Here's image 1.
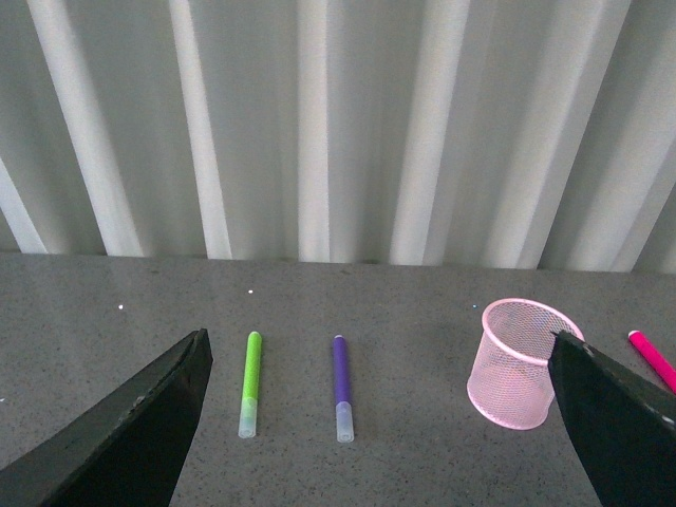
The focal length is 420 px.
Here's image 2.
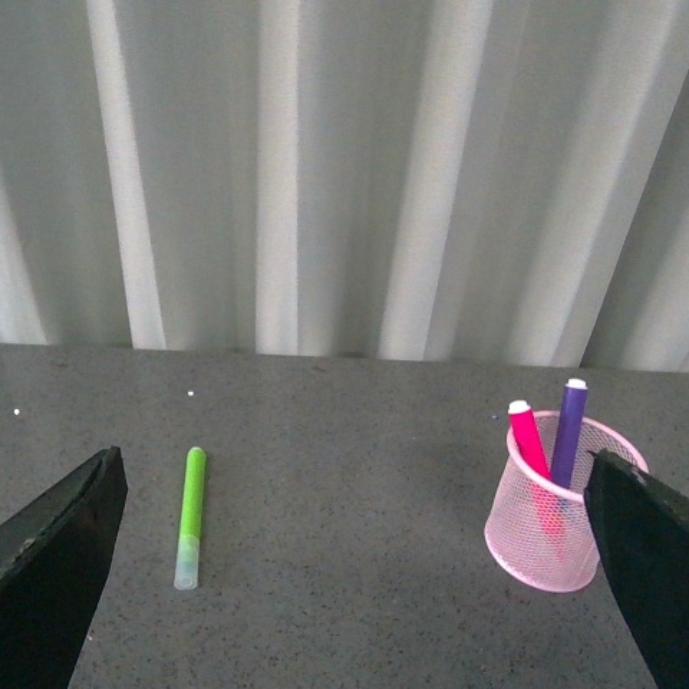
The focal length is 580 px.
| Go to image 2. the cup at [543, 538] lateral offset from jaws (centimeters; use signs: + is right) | 15.8 |
